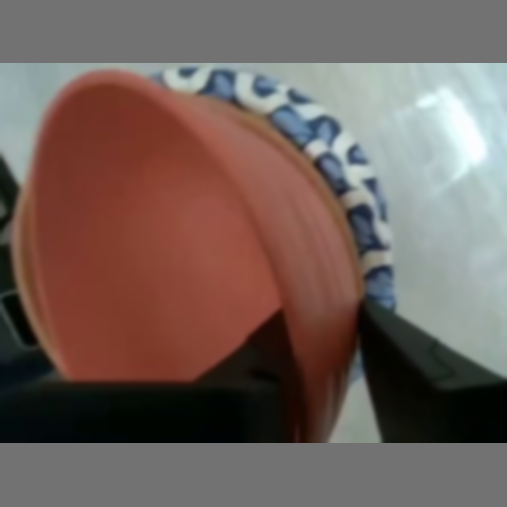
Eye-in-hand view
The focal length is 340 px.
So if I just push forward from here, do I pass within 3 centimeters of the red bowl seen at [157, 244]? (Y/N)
N
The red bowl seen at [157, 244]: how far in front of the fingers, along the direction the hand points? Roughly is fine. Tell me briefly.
About 6 centimeters along the axis.
